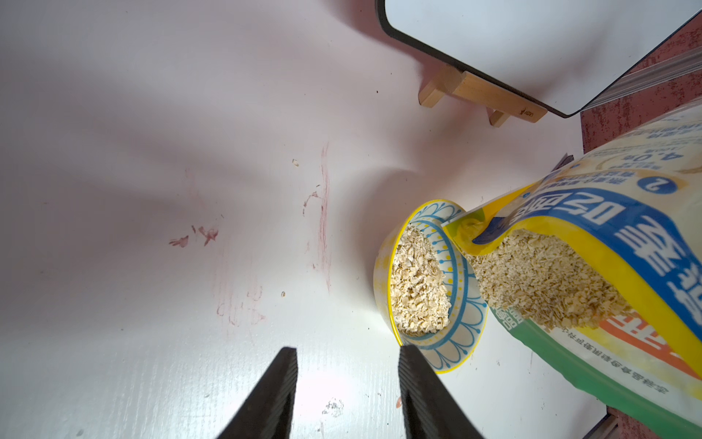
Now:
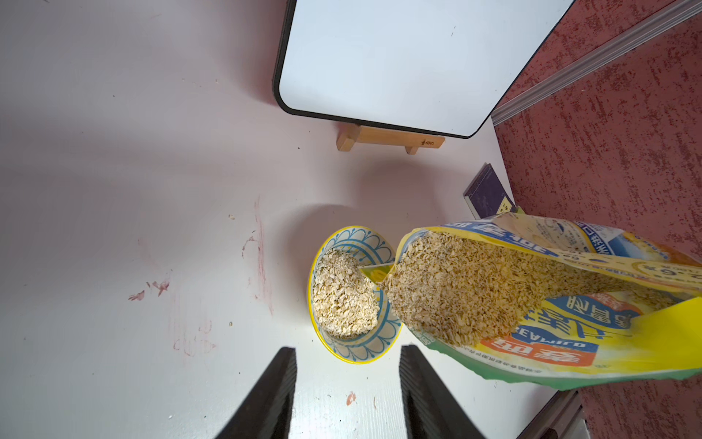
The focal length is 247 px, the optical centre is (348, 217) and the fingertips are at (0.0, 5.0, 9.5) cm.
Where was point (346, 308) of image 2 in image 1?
[420, 301]
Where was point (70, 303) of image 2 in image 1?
[100, 237]
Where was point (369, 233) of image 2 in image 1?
[457, 212]
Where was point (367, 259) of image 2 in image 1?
[443, 243]
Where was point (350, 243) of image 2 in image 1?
[429, 220]
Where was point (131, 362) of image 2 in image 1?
[167, 322]
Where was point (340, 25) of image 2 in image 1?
out of view
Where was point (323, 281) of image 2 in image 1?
[399, 263]
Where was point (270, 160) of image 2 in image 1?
[345, 101]
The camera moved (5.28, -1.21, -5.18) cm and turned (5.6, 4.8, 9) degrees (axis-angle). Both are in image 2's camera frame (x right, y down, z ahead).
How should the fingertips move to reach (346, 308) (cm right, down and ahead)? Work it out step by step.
In image 1: (420, 301)
Lens distortion: small
Without the rotation = (420, 301) rotated by (-5.6, -4.8, -9) degrees = (414, 315)
Parallax in x = 414 − 346 = 68 px
Pixels from centre = 414 − 348 = 66 px
Depth = (focal length × move right − pixels from centre × move ahead) / parallax = (247 × 5.28 − 66 × (-5.18)) / 68 = (1304.16 − (-341.88)) / 68 = 1646.04 / 68 = 24.2 cm
Right of the camera ≈ -0.2 cm
Down from the camera ≈ 8.3 cm
From the fingertips = (right, down, depth) − fingertips = (-0.2, 8.3, 24.2) − (0.0, 5.0, 9.5) = (-0.2, 3.3, 14.7) cm
Between the fingers? no
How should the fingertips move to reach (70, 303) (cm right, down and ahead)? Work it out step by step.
In image 1: (100, 237)
Lens distortion: small
Without the rotation = (100, 237) rotated by (-5.6, -4.8, -9) degrees = (57, 310)
Parallax in x = 57 − 70 = -13 px
Pixels from centre = 57 − 348 = -291 px
Depth = (focal length × move right − pixels from centre × move ahead) / parallax = (247 × 5.28 − (-291) × (-5.18)) / (-13) = (1304.16 − 1507.38) / (-13) = -203.22 / (-13) = 15.6 cm
Right of the camera ≈ -17.6 cm
Down from the camera ≈ 5.1 cm
From the fingertips = (right, down, depth) − fingertips = (-17.6, 5.1, 15.6) − (0.0, 5.0, 9.5) = (-17.6, 0.1, 6.1) cm
Between the fingers? no
